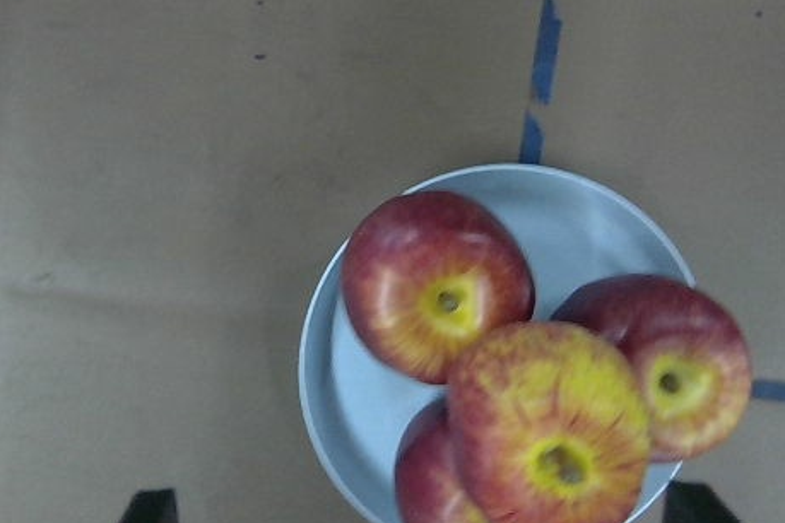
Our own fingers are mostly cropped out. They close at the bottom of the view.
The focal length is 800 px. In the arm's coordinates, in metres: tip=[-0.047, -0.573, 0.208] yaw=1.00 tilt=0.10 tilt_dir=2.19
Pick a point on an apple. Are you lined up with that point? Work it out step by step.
Apple: pixel (435, 270)
Going straight down, the gripper lands at: (376, 362)
Gap right in the picture: about 0.022 m
Gap up in the picture: about 0.036 m
Picture right, in the arm's axes = (cos(yaw), sin(yaw)) = (cos(1.00), sin(1.00)) = (0.540, 0.841)
Picture up, in the arm's axes = (-sin(yaw), cos(yaw)) = (-0.841, 0.540)
Move = gap right * picture right + gap up * picture up = 0.022 * (0.540, 0.841) + 0.036 * (-0.841, 0.540) = (-0.018, 0.038) m
Goal = tip + move = (-0.047, -0.573) + (-0.018, 0.038) = (-0.065, -0.535) m
Length of the move = sqrt((-0.018)^2 + 0.038^2) = 0.042 m
Lined up (within 0.02 m)? 0.042 >= 0.02, so no
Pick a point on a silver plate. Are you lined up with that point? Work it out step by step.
Silver plate: pixel (580, 235)
Going straight down, the gripper lands at: (376, 362)
Gap right in the picture: about 0.097 m
Gap up in the picture: about 0.045 m
Picture right, in the arm's axes = (cos(yaw), sin(yaw)) = (cos(1.00), sin(1.00)) = (0.540, 0.841)
Picture up, in the arm's axes = (-sin(yaw), cos(yaw)) = (-0.841, 0.540)
Move = gap right * picture right + gap up * picture up = 0.097 * (0.540, 0.841) + 0.045 * (-0.841, 0.540) = (0.015, 0.106) m
Goal = tip + move = (-0.047, -0.573) + (0.015, 0.106) = (-0.032, -0.467) m
Length of the move = sqrt(0.015^2 + 0.106^2) = 0.107 m
Lined up (within 0.02 m)? 0.107 >= 0.02, so no
